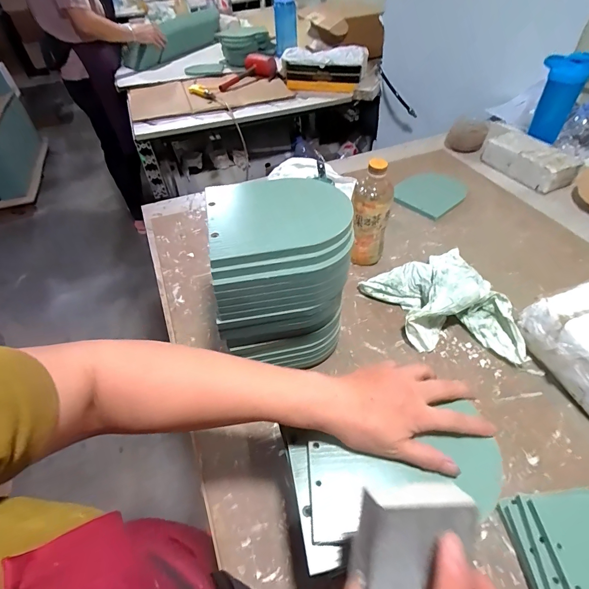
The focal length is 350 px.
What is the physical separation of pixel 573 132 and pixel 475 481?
106.8 cm

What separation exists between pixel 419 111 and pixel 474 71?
22.1 cm

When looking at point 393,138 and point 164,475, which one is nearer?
point 164,475

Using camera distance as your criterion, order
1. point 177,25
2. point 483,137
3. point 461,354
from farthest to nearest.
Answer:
point 177,25
point 483,137
point 461,354

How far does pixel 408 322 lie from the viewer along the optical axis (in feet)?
1.781

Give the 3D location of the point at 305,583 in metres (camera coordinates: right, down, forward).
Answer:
(0.011, 0.298, 0.358)

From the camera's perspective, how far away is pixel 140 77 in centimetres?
186.5

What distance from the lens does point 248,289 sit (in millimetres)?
383

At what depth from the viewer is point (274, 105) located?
4.598ft

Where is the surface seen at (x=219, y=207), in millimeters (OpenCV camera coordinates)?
(-92, -106, 423)

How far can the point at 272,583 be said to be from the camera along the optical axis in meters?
0.360

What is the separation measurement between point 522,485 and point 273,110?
1429 millimetres

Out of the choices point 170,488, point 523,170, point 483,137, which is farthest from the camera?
point 170,488

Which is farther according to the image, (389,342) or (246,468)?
(389,342)

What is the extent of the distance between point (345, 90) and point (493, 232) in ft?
3.267

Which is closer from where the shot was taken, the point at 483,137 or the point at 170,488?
the point at 483,137

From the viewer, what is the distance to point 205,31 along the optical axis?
1.925 meters

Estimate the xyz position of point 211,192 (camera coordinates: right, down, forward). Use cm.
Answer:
(-10.5, -12.8, 43.7)

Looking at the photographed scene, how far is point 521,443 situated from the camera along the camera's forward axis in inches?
17.72

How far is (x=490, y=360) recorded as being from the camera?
535mm

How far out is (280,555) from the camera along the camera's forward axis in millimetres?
376

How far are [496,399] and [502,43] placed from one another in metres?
1.213

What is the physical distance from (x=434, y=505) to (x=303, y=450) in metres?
0.149
